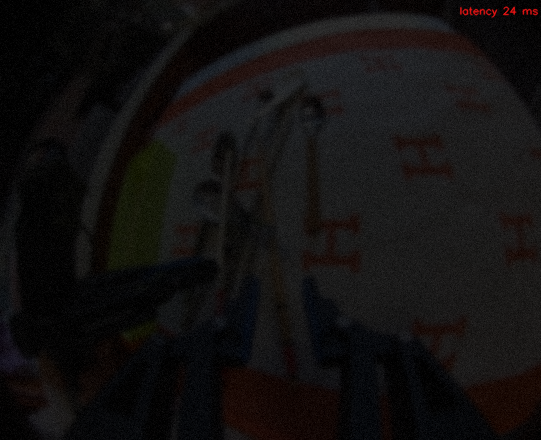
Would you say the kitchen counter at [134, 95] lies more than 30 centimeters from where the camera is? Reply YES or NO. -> YES
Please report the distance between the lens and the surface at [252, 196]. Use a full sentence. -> The camera's distance to the surface at [252, 196] comes out to 20.4 centimeters.
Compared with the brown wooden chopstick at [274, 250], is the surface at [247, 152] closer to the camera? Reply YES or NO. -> NO
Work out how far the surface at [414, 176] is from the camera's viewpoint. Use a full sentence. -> Along the camera's viewing axis, the surface at [414, 176] is 13.7 centimeters out.
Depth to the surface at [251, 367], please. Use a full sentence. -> In camera coordinates, the surface at [251, 367] has a depth of 16.2 centimeters.
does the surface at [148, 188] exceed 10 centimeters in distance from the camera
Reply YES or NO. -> YES
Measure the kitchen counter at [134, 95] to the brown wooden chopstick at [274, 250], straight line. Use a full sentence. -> A straight line from the kitchen counter at [134, 95] to the brown wooden chopstick at [274, 250] would be 60.6 centimeters long.
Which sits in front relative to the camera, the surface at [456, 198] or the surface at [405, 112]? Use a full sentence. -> In the comparison between the surface at [456, 198] and the surface at [405, 112], the closer to the camera is the surface at [456, 198].
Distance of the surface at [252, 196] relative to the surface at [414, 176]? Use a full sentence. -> The distance of the surface at [414, 176] from the surface at [252, 196] is about 15.1 centimeters.
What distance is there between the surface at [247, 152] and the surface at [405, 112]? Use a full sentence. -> Measured in 3D, the distance from the surface at [247, 152] to the surface at [405, 112] is 17.4 centimeters.
